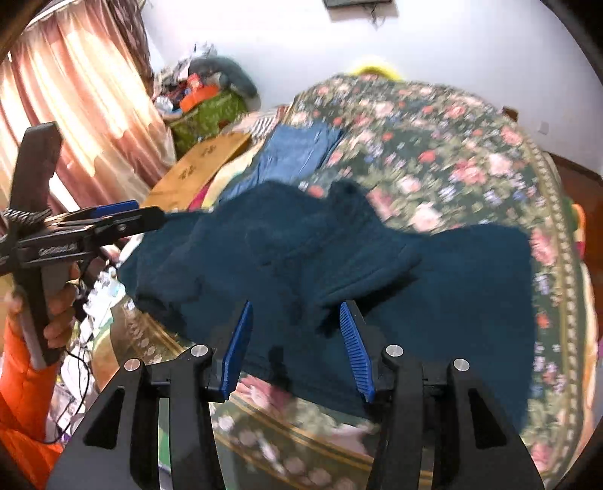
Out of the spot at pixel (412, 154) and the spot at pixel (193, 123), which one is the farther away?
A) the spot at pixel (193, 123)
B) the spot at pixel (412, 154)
A) the spot at pixel (193, 123)
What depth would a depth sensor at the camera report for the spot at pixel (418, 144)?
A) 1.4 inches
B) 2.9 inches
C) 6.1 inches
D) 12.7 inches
D) 12.7 inches
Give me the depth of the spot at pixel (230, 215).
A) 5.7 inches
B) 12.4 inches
B) 12.4 inches
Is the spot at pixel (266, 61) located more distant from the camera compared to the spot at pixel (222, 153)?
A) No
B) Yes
B) Yes
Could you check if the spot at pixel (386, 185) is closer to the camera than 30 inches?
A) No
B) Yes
B) Yes
